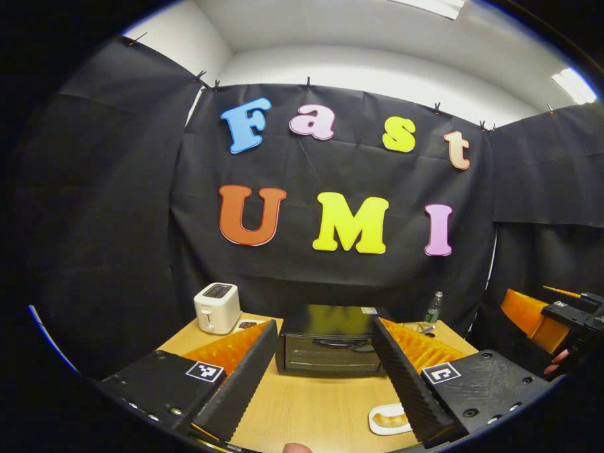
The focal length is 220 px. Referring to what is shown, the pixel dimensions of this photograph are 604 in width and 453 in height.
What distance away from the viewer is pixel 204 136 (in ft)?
2.86

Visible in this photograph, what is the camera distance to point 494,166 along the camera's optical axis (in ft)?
2.47

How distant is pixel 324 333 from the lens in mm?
420

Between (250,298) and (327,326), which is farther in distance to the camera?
(250,298)

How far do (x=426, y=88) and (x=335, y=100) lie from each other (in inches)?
25.80

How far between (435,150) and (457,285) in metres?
0.80

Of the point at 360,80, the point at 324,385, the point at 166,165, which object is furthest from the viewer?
the point at 360,80

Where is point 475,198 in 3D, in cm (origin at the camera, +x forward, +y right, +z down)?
(80.7, 88.8, -18.1)

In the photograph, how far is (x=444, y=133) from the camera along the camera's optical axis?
848mm

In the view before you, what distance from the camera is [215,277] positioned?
87.9 cm

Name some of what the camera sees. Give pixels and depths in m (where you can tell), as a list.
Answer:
- black electric oven (326, 349): 0.417 m
- wooden table (313, 411)
- white toaster (217, 307): 0.596 m

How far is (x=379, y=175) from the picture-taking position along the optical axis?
0.89 m

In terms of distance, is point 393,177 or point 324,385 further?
point 393,177

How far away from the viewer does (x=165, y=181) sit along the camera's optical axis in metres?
0.79

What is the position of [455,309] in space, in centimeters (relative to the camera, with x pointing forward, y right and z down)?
(81.1, 79.5, 50.3)

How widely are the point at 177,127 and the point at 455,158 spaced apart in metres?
1.40

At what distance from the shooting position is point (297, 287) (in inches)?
34.51

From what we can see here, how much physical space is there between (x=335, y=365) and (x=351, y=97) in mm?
1271
